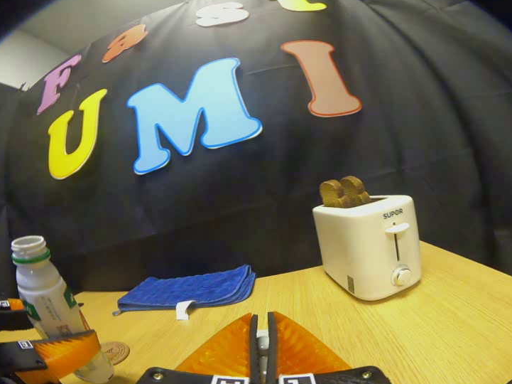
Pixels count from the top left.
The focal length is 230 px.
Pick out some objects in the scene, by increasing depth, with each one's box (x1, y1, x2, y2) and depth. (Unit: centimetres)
round wooden coaster: [101, 341, 129, 366], 24.8 cm
white toaster: [312, 196, 421, 301], 27.1 cm
blue towel: [113, 265, 256, 315], 44.8 cm
blue letter M: [127, 58, 261, 174], 48.6 cm

